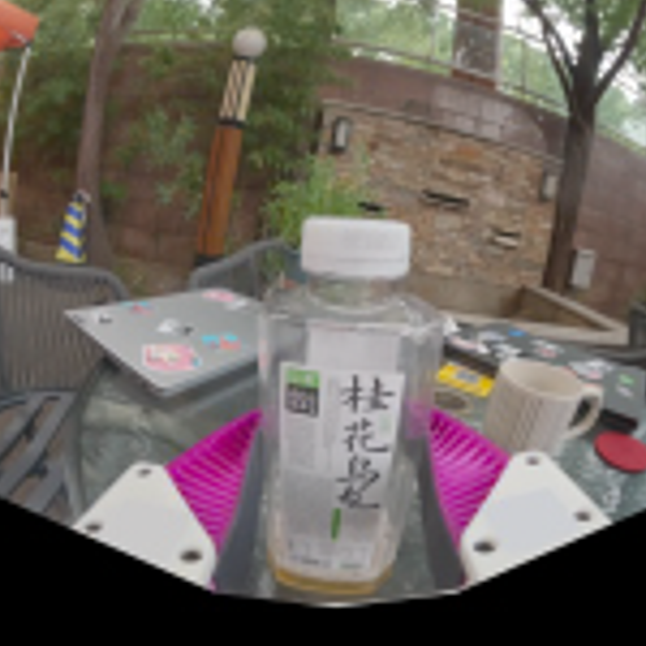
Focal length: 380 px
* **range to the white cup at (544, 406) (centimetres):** 24.6
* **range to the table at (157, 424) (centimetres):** 31.2
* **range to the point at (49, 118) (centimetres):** 228.3
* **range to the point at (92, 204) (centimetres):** 253.7
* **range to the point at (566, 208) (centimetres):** 321.7
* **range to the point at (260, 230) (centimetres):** 335.9
